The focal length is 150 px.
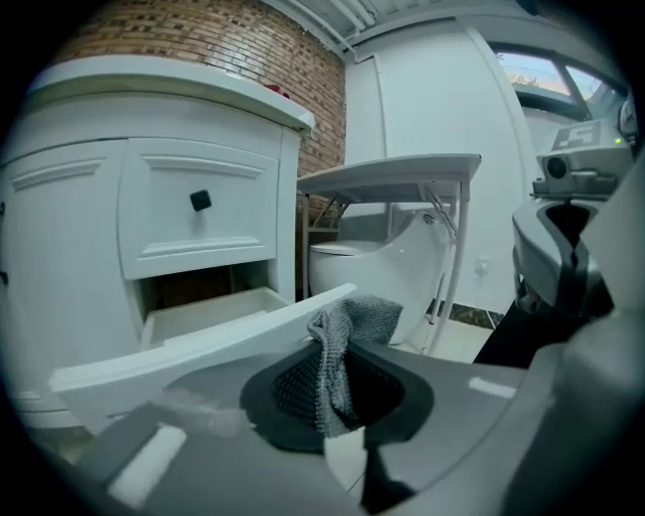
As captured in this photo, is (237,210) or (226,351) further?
(237,210)

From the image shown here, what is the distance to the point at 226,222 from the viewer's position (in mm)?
249

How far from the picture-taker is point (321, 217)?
2.930 feet

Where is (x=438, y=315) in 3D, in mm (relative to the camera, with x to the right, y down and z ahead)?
(742, 365, 832)

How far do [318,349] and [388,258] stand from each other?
51.5cm

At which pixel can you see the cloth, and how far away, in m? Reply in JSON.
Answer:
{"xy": [338, 347], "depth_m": 0.091}

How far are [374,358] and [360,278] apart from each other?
0.524 metres

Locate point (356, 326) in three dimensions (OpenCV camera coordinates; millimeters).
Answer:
(25, 54, 118)

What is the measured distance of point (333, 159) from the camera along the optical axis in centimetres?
109.7

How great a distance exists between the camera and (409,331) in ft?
1.943

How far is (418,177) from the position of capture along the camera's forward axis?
18.06 inches

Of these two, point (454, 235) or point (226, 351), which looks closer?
point (226, 351)

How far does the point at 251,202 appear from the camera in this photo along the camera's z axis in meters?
0.276

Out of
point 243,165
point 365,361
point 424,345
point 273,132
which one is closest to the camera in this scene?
point 365,361

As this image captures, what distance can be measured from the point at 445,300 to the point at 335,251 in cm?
47.0

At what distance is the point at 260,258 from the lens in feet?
1.019

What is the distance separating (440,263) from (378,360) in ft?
1.946

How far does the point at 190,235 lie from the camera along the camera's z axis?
0.678 feet
